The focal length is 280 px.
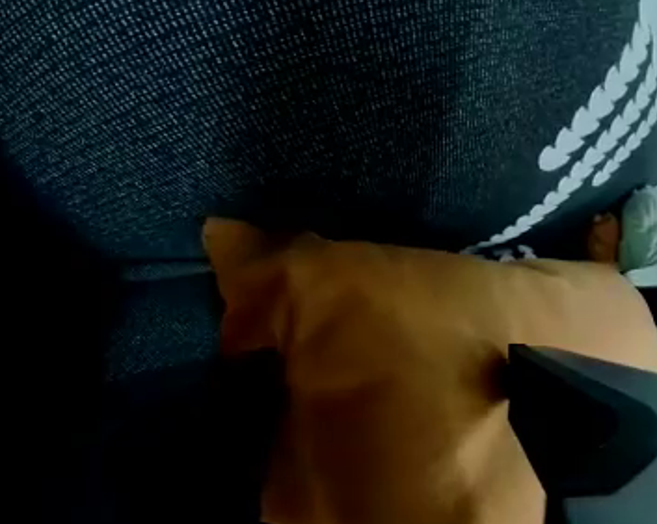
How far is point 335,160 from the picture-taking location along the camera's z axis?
118mm

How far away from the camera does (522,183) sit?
167 millimetres

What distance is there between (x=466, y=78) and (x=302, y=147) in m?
0.075

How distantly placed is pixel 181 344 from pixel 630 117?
0.400 meters

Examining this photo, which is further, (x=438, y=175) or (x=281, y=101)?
(x=438, y=175)

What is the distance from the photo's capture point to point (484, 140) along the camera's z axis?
122 millimetres

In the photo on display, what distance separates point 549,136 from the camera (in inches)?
5.11

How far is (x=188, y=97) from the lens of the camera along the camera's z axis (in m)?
0.081

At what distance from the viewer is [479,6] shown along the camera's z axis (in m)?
0.064

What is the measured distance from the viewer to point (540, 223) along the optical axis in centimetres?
25.3

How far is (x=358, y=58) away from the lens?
0.080 metres

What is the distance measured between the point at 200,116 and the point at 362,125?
0.199 feet

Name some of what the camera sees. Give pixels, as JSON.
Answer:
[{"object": "orange fabric", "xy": [382, 459]}]

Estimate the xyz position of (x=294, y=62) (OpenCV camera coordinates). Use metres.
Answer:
(-0.014, -0.063, 0.078)

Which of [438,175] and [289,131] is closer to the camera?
[289,131]

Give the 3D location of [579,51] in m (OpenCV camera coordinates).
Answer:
(0.123, -0.105, 0.080)

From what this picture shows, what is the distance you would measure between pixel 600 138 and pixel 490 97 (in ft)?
0.502

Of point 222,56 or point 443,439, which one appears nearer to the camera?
point 222,56
